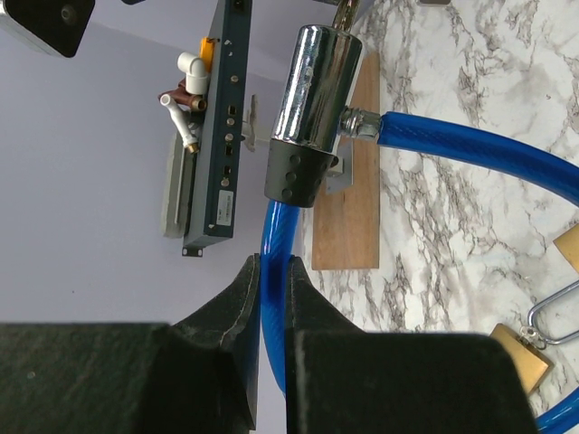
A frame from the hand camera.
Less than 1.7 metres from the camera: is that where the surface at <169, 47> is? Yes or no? yes
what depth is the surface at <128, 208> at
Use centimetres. 74.8 centimetres
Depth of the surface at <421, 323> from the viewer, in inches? 21.6 inches
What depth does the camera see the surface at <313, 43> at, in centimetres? 11.5 centimetres
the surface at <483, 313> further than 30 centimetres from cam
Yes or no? yes
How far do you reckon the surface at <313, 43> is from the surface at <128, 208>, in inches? 28.6 inches
